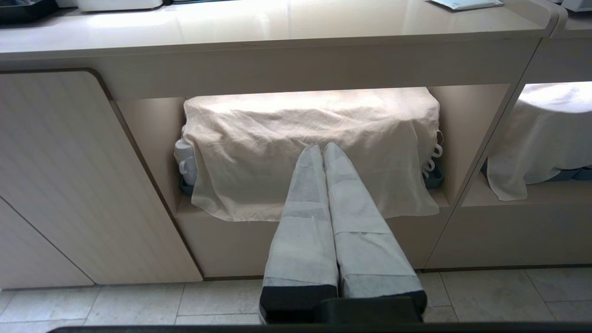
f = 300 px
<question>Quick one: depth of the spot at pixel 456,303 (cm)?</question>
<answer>109.5 centimetres</answer>
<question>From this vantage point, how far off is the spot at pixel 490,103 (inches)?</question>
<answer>27.1 inches</answer>
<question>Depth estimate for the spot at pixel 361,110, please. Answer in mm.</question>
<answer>884 millimetres</answer>
